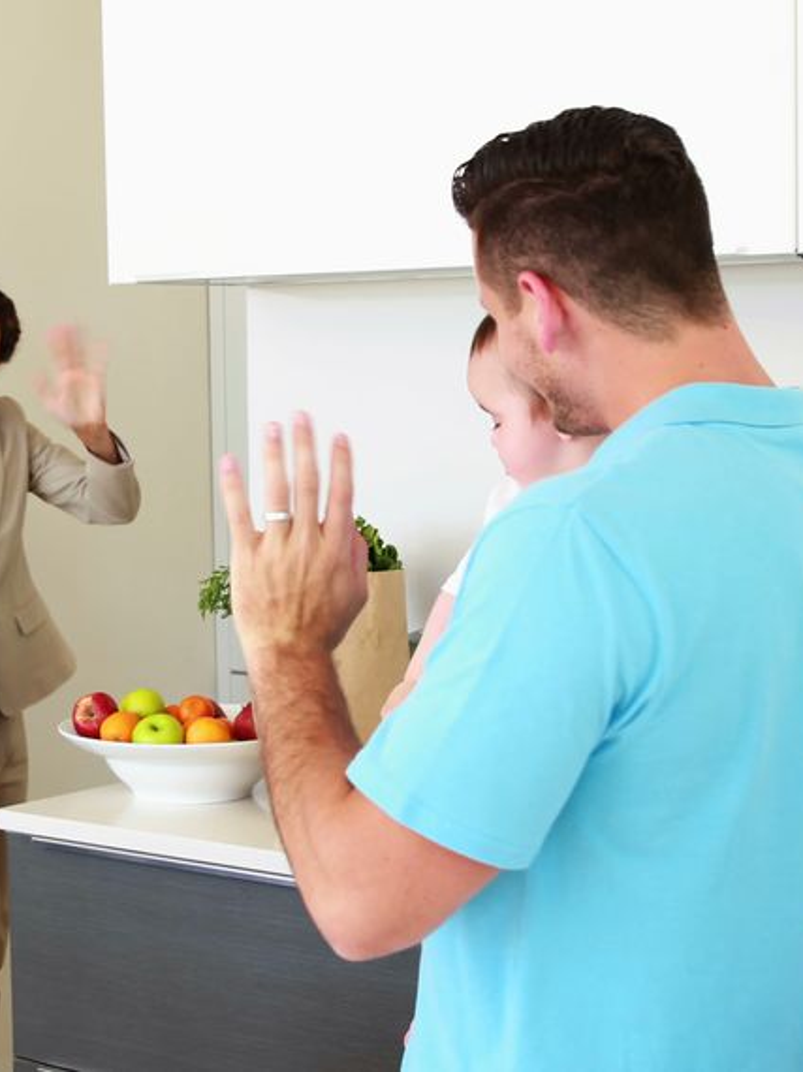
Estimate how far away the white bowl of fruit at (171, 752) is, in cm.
286.1
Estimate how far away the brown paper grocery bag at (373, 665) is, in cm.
292.0
